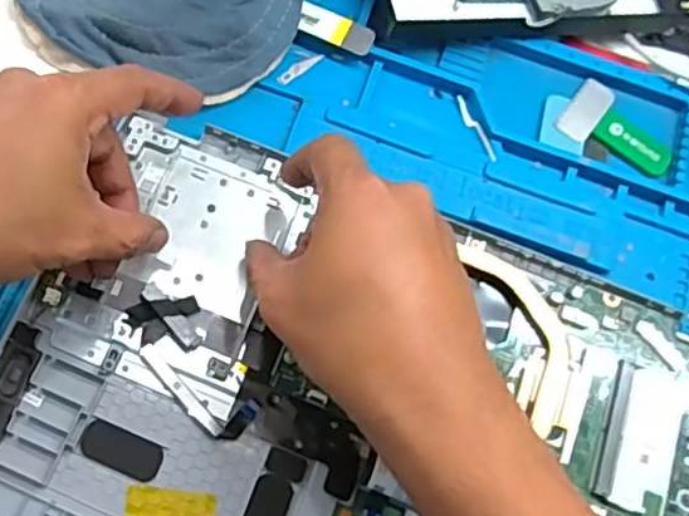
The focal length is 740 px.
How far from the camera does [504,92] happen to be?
0.467 meters

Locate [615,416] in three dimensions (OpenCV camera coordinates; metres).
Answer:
(0.131, 0.079, 0.401)

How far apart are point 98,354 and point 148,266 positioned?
0.173 feet

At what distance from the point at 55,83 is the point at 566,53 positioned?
31.7 centimetres

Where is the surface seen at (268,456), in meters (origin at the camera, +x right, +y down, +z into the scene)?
(-0.038, 0.096, 0.360)

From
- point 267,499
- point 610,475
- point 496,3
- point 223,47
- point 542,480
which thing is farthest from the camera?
point 496,3

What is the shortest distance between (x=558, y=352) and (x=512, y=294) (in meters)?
0.037

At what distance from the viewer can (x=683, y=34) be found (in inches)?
20.30

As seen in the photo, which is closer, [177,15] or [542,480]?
[542,480]

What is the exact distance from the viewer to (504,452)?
0.929 ft

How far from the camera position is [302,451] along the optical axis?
0.364 meters

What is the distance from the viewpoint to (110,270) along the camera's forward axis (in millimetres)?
358

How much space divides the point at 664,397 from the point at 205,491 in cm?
23.6

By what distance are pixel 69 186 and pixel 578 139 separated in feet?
0.992

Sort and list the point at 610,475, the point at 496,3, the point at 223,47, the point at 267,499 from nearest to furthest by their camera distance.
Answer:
the point at 267,499, the point at 610,475, the point at 223,47, the point at 496,3

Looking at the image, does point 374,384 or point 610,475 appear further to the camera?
point 610,475

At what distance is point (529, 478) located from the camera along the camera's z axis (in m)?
0.282

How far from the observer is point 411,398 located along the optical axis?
0.284 m

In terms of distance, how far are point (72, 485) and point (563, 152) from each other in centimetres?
32.8

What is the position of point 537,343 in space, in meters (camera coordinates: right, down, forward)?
(0.095, 0.044, 0.407)

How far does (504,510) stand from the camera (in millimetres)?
275

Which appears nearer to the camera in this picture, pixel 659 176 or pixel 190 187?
pixel 190 187

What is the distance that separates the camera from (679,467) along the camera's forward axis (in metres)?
0.401
